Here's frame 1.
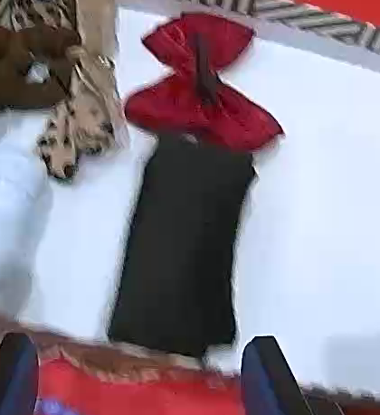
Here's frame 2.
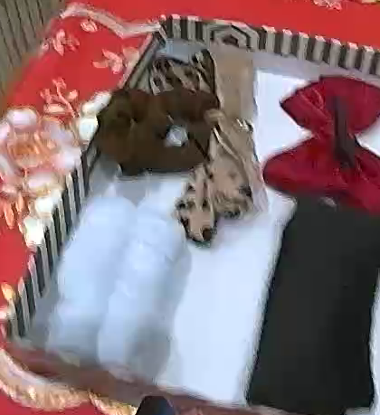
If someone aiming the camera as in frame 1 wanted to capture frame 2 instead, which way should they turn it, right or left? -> left
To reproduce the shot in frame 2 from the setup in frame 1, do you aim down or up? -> up
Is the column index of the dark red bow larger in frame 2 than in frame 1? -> yes
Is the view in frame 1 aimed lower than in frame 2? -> yes
